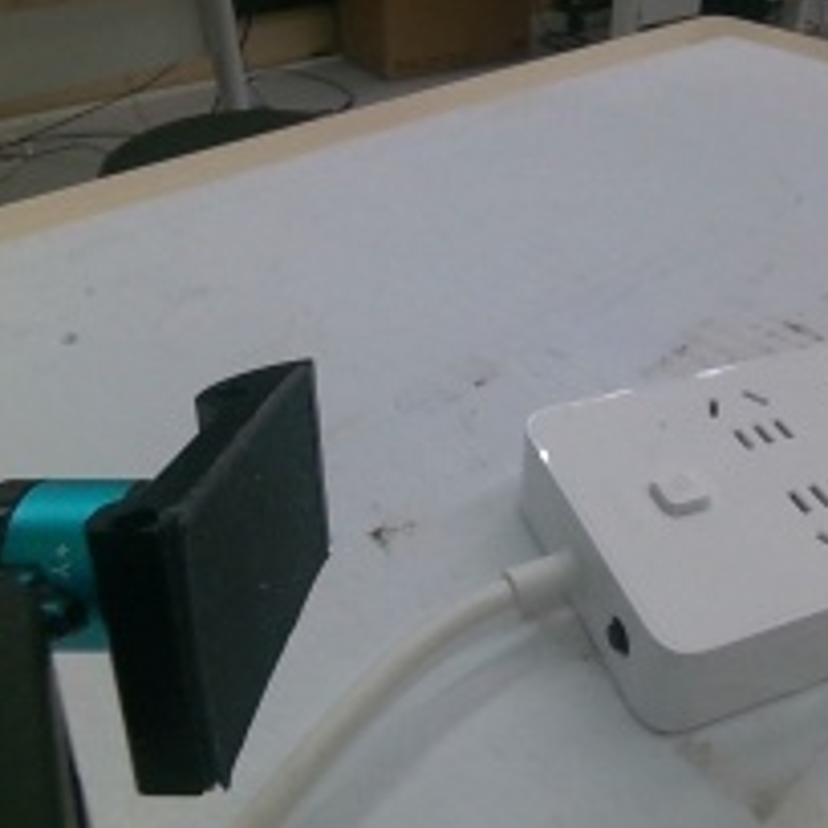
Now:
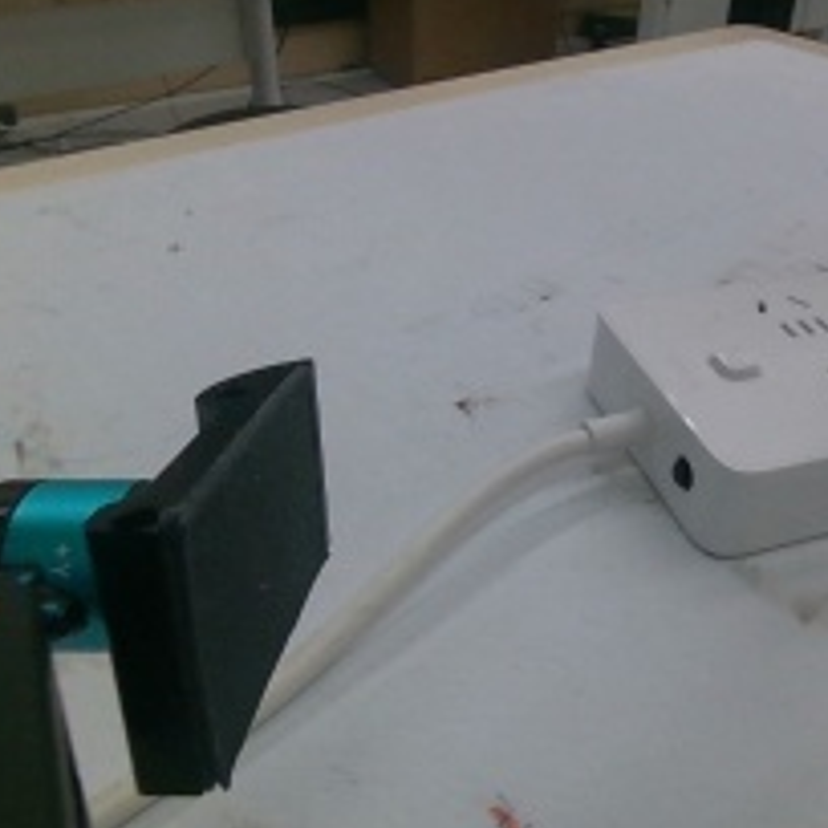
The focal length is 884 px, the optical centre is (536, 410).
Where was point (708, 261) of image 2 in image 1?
[663, 323]
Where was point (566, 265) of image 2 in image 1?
[505, 338]
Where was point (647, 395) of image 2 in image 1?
[578, 538]
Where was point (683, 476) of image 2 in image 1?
[619, 641]
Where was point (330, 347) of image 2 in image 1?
hidden
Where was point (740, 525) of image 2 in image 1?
[685, 703]
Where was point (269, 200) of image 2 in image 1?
[181, 271]
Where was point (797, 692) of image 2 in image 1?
out of view
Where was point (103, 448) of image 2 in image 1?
out of view
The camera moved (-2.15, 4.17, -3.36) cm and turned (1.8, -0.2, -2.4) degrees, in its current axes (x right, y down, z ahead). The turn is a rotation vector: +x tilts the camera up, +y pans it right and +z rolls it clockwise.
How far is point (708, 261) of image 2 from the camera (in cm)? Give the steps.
In image 1: (663, 323)
Lens distortion: small
Without the rotation = (663, 323) rotated by (-1.8, 0.2, 2.4) degrees = (669, 356)
Shift in y = 356 − 261 = 95 px
Pixels from centre = 356 − 410 = -54 px
Depth = (focal length × move down − pixels from centre × move ahead) ÷ shift = (884 × 4.17 − (-54) × (-3.36)) ÷ 95 = (3686.28 − 181.44) ÷ 95 = 3504.84 ÷ 95 = 36.9 cm
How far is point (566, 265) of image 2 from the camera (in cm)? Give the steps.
In image 1: (505, 338)
Lens distortion: small
Without the rotation = (505, 338) rotated by (-1.8, 0.2, 2.4) degrees = (511, 365)
Shift in y = 365 − 265 = 100 px
Pixels from centre = 365 − 410 = -45 px
Depth = (focal length × move down − pixels from centre × move ahead) ÷ shift = (884 × 4.17 − (-45) × (-3.36)) ÷ 100 = (3686.28 − 151.2) ÷ 100 = 3535.08 ÷ 100 = 35.4 cm
